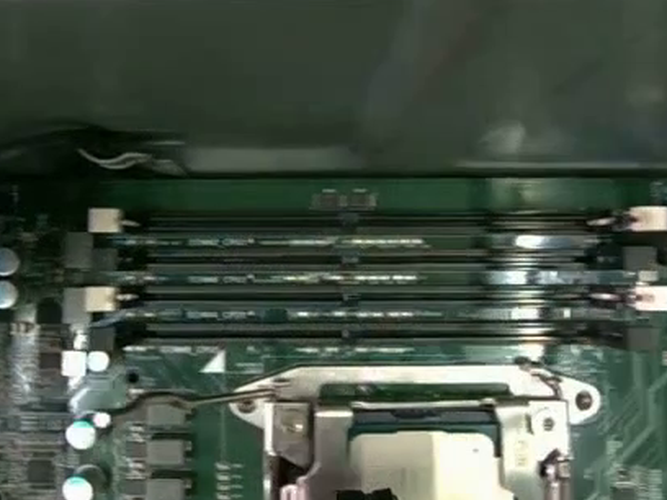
- Find the distance between point x=12, y=445 and the camera. No need to be exact.
- 7 inches
- At what distance from the camera does the cover at x=298, y=441 appear? No need to be exact.
- 7 inches
- I'd like the distance from the camera to the cpu at x=455, y=459. No need to be exact.
- 7 inches
- In three-dimensional space, how far apart are the cover at x=298, y=441 and point x=12, y=445? No need to be exact.
- 3 inches
- Between point x=157, y=378 and point x=571, y=495, how far is it? No need to be exact.
- 5 inches
- What is the distance between the camera and point x=254, y=332? No need to be exact.
- 7 inches
- Would point x=157, y=378 be more than 10 inches from the camera in this shot? True or false?
- false
